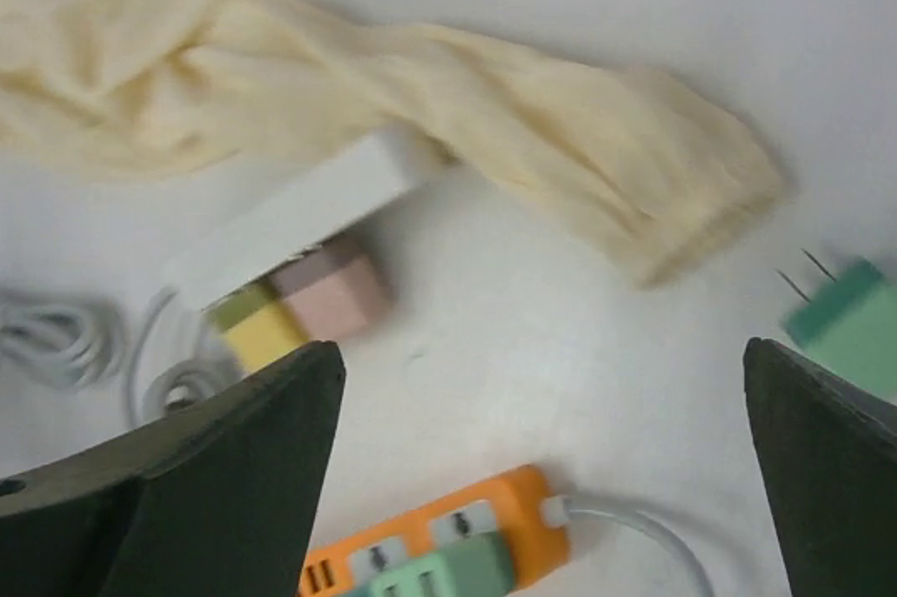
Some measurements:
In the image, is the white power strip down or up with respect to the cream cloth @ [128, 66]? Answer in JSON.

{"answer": "down"}

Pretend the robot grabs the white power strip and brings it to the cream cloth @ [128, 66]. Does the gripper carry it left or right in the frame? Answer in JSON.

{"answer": "left"}

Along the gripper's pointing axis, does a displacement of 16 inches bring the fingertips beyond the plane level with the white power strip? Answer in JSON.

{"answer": true}

